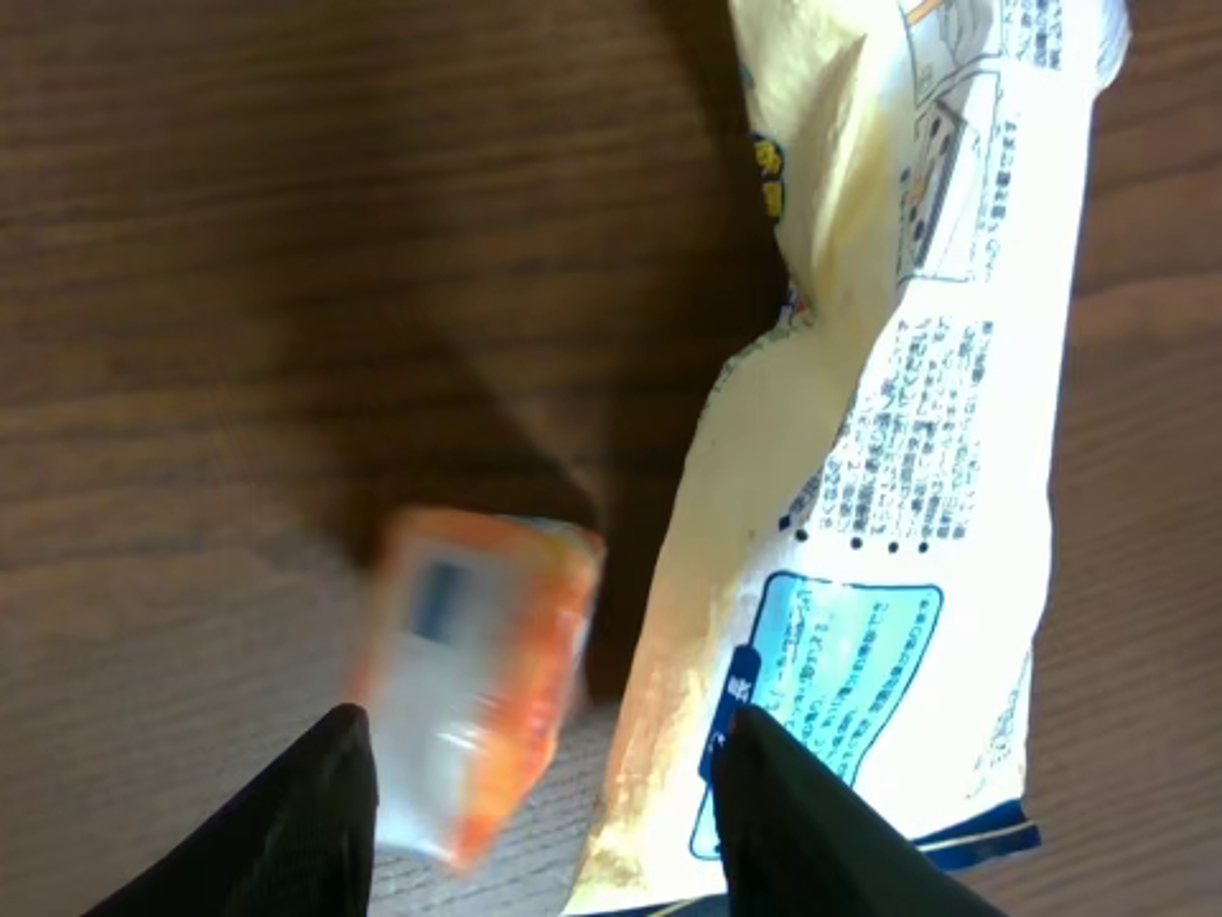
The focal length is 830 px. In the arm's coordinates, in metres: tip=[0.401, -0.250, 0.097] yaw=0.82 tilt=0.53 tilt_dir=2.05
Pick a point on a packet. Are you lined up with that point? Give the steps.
Packet: at (484, 582)
Where the gripper would land: (468, 652)
Offset right in the image ≈ 0.003 m
Offset up in the image ≈ 0.013 m
Image right, in the arm's axes = (cos(yaw), sin(yaw)) = (cos(0.82), sin(0.82)) = (0.682, 0.731)
Image up, in the arm's axes = (-sin(yaw), cos(yaw)) = (-0.731, 0.682)
Move = offset right × image right + offset up × image up = 0.003 × (0.682, 0.731) + 0.013 × (-0.731, 0.682) = (-0.007, 0.011) m
New position = tip + move = (0.401, -0.250) + (-0.007, 0.011) = (0.394, -0.239) m
Distance to move = √((-0.007)² + 0.011²) = 0.013 m
Lined up (within 0.02 m)? 0.013 < 0.02, so yes
